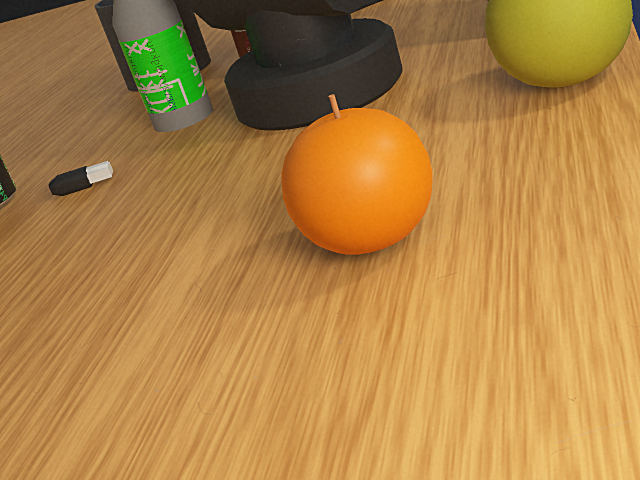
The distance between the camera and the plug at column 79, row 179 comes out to 56 cm.
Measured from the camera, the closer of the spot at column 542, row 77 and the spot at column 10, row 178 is the spot at column 542, row 77.
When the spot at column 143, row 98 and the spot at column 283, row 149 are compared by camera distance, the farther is the spot at column 143, row 98.
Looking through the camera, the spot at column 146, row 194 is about 53 cm away.
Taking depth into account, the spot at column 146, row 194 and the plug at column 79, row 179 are 6 cm apart.
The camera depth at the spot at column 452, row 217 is 39 cm.
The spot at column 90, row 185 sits 57 cm from the camera.
